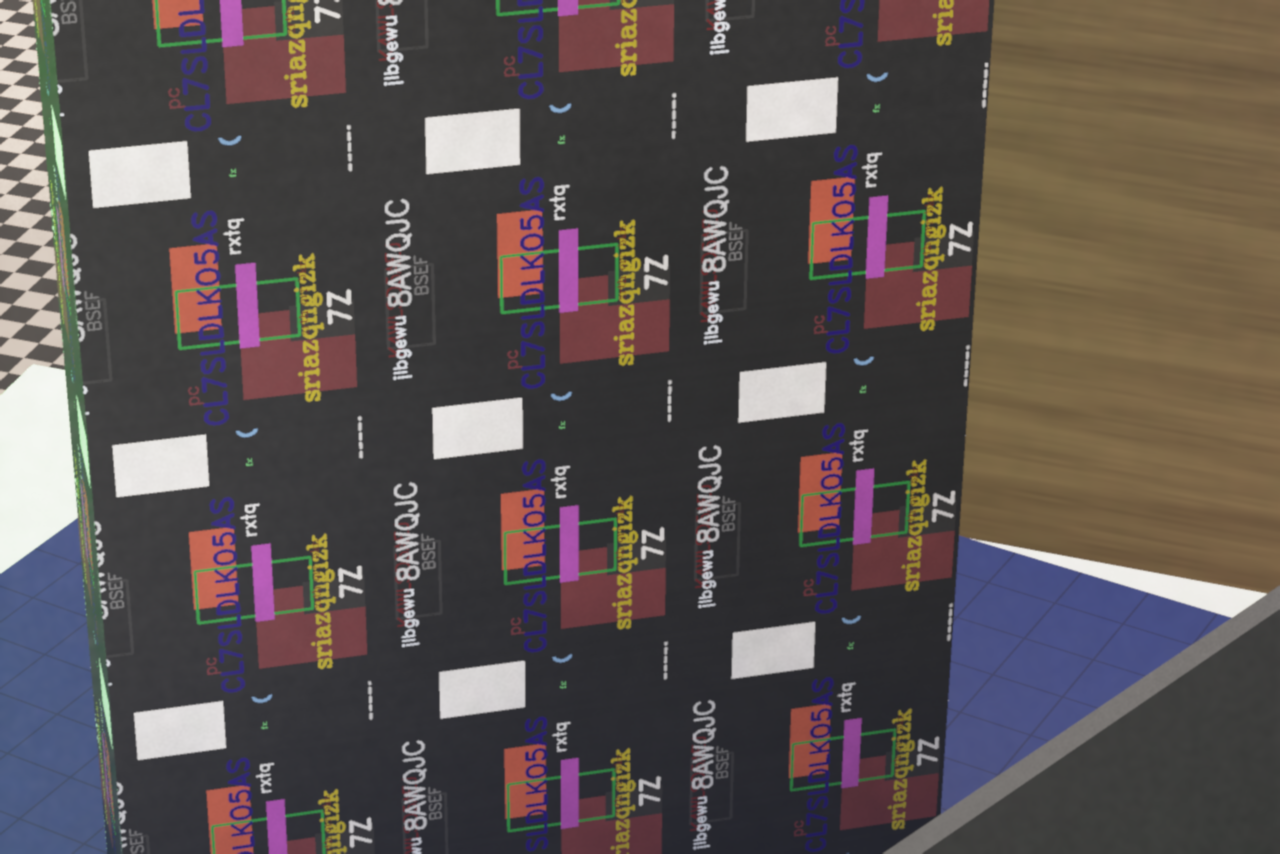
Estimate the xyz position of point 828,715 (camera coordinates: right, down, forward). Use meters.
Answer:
(0.045, 0.069, 0.815)

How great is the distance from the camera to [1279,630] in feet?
2.255

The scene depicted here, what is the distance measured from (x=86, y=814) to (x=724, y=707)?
19.6 cm

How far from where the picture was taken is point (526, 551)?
770mm

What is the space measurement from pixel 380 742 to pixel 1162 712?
8.04 inches

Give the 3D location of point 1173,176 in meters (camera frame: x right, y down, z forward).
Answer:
(0.194, -0.091, 1.236)

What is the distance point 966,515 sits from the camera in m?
1.335

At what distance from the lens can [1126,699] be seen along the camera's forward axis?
0.656 metres

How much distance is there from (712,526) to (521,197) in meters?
0.099

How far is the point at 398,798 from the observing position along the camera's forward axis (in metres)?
0.795

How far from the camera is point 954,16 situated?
72.9 centimetres

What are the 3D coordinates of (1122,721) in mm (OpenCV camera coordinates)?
(92, 56, 652)

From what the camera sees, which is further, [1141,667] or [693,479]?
[1141,667]

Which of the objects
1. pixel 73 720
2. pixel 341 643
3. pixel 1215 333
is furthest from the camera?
pixel 1215 333

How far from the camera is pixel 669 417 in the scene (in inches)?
29.99

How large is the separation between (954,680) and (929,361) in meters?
0.209

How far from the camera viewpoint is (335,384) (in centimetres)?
73.6

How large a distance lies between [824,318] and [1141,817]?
5.72 inches

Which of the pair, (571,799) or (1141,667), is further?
(1141,667)

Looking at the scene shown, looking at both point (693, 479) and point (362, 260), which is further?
point (693, 479)

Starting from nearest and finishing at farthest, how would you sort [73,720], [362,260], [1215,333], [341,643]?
[362,260], [341,643], [73,720], [1215,333]

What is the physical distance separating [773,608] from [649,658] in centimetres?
3.1

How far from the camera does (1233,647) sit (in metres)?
0.675
